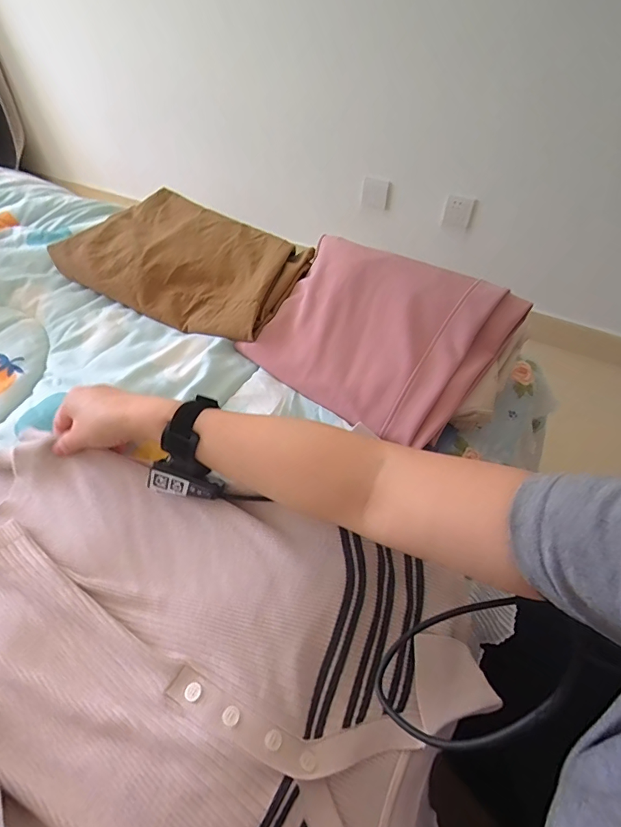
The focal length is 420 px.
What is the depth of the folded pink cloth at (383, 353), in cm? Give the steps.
Opposite edges: (297, 283), (475, 388)
Actual size ≈ 27.1 cm
Apparent size = √((475 − 297)² + (388 − 283)²) = 207 px
Depth = focal length × actual size ÷ apparent size = 420 × 27.1 ÷ 207 = 55.0 cm
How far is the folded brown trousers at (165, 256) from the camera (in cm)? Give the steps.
Opposite edges: (52, 245), (261, 330)
Actual size ≈ 37.3 cm
Apparent size = √((261 − 52)² + (330 − 245)²) = 226 px
Depth = focal length × actual size ÷ apparent size = 420 × 37.3 ÷ 226 = 69.3 cm
